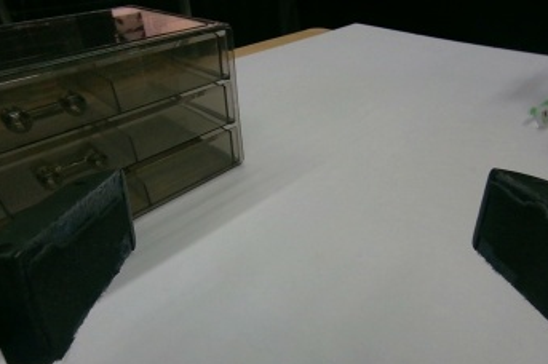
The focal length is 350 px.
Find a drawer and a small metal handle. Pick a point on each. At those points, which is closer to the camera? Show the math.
Drawer: pixel (5, 115), depth ≈ 15.7 cm
Small metal handle: pixel (50, 173), depth ≈ 18.1 cm
Comparison: 15.7 < 18.1
Answer: drawer
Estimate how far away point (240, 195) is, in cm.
25.0
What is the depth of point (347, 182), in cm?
26.1
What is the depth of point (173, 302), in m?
0.181
